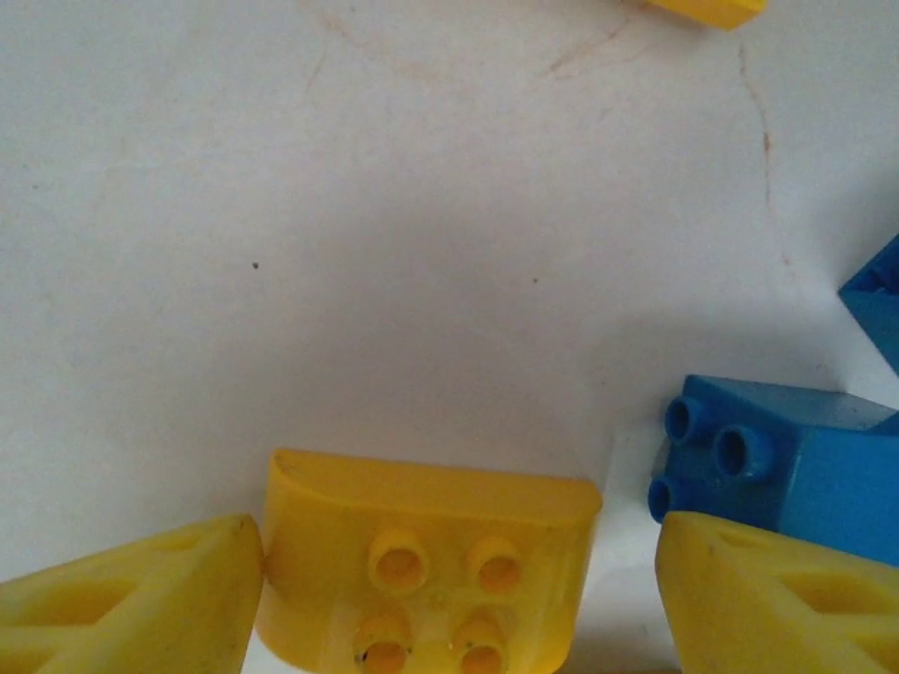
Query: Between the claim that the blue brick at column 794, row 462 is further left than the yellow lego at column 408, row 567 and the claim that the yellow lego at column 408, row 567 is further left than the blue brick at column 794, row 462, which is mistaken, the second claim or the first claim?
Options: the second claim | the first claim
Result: the first claim
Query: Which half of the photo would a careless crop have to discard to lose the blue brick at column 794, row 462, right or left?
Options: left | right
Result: right
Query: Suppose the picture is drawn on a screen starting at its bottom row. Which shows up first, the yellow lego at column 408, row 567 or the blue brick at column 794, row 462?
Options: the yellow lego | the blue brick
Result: the yellow lego
